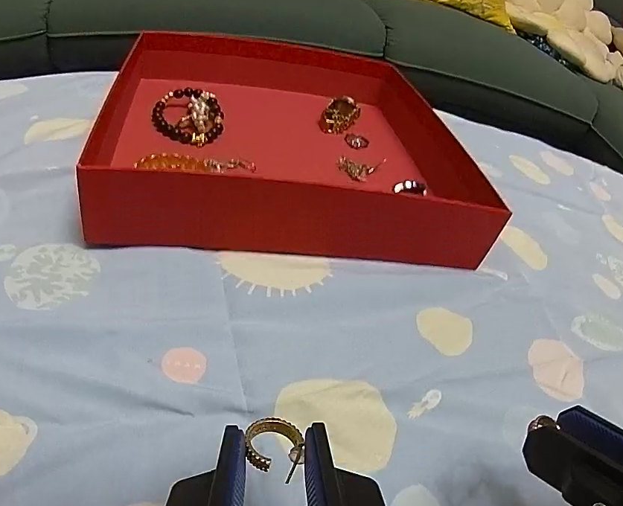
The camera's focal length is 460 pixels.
What is the direct line distance between the spot at pixel (243, 374) and the spot at pixel (471, 19)? [m] 1.279 metres.
Distance from the spot at pixel (611, 219) to the spot at pixel (585, 245)? [m] 0.113 metres.
Camera-to-spot at pixel (611, 219) range? [m] 0.436 metres.
I need to know which of the spot at pixel (585, 245) and the spot at pixel (471, 19) is farther from the camera. The spot at pixel (471, 19).
Which sits closer to the camera, the spot at pixel (243, 374) or the spot at pixel (162, 112), in this frame? The spot at pixel (243, 374).
How far away does the spot at pixel (609, 27) sit from the point where this was shot? [m] 1.466 metres.
How much distance separates the camera from the spot at pixel (68, 391)? [m] 0.163 metres.
